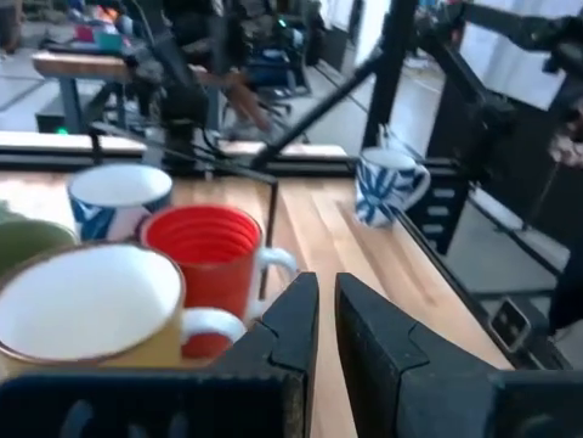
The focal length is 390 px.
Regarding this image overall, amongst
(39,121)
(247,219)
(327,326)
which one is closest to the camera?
(247,219)

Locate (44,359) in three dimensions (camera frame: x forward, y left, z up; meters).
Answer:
(0.171, 0.108, -0.062)

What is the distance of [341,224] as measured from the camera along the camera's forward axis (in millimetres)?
622

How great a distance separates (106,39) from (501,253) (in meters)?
2.31

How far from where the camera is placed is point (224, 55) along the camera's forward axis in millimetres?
434

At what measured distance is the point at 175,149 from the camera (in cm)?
68.5

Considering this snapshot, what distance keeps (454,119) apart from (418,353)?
301.6 centimetres

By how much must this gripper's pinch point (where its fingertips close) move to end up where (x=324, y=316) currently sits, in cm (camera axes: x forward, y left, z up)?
(33.1, -2.7, -9.0)

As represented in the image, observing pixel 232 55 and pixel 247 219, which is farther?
pixel 232 55

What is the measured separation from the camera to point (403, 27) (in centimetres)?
63.7

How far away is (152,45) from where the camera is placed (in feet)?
1.50

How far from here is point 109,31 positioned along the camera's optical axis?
1.65 m

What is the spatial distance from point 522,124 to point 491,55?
0.48 m

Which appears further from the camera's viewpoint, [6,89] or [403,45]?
[6,89]

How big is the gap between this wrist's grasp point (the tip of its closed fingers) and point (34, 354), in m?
0.15

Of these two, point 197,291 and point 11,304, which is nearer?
point 11,304

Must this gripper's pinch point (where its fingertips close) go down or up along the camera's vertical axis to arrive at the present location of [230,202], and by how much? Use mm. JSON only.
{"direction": "up", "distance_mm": 47}

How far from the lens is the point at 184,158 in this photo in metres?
0.70

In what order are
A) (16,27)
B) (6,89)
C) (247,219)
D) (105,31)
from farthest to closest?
(16,27), (6,89), (105,31), (247,219)

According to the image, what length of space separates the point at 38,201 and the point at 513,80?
8.232 ft

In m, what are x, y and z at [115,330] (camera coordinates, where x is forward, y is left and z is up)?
(0.208, 0.093, -0.059)

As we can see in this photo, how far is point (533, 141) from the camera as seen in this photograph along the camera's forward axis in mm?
2228

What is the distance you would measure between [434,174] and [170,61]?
54.8 cm

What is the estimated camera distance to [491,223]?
2602 mm

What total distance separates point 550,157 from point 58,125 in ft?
8.55

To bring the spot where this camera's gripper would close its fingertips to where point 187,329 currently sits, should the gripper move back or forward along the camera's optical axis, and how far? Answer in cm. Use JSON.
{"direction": "forward", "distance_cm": 11.0}

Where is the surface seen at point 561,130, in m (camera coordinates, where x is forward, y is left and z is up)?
(2.059, -1.434, 0.467)
